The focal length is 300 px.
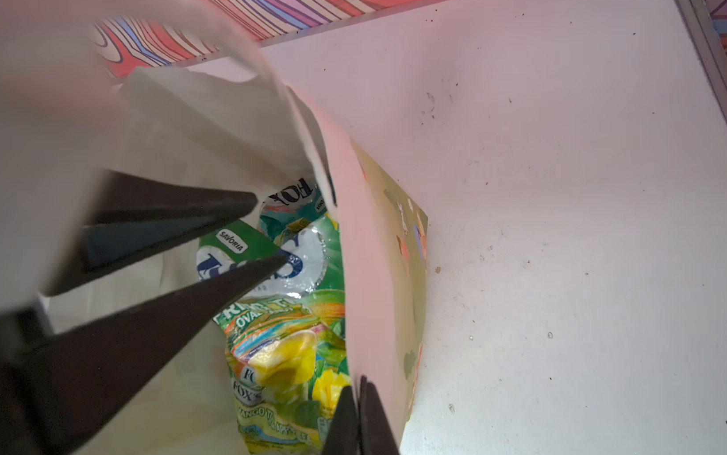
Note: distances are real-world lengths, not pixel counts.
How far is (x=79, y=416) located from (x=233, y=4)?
59.6 cm

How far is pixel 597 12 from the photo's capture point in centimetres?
40.1

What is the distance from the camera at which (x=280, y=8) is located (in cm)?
49.6

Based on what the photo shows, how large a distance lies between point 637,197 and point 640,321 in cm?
12.3

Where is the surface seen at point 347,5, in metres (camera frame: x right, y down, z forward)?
(-0.028, -0.345, 0.496)

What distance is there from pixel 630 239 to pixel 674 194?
2.55 inches

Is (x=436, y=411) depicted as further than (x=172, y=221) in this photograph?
Yes

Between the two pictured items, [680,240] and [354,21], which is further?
[354,21]

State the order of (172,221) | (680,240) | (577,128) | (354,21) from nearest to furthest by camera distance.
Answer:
(172,221), (680,240), (577,128), (354,21)

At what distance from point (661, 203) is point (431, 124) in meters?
0.262

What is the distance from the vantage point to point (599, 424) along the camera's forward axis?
286 millimetres

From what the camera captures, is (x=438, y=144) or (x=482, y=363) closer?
(x=482, y=363)

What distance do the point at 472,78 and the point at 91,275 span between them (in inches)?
17.57

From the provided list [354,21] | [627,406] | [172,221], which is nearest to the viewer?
[172,221]

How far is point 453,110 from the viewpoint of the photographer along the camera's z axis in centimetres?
40.6

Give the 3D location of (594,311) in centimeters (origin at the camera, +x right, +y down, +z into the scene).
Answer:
(23.6, 8.1, 31.1)

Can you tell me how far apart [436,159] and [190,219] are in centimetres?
33.4

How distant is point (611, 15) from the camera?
0.395 meters

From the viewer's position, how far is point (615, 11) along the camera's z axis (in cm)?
39.6

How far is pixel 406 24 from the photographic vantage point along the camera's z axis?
0.462 metres

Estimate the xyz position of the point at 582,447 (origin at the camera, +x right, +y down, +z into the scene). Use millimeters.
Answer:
(205, 193, 284)

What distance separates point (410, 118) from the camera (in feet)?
1.367

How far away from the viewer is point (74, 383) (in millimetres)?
61
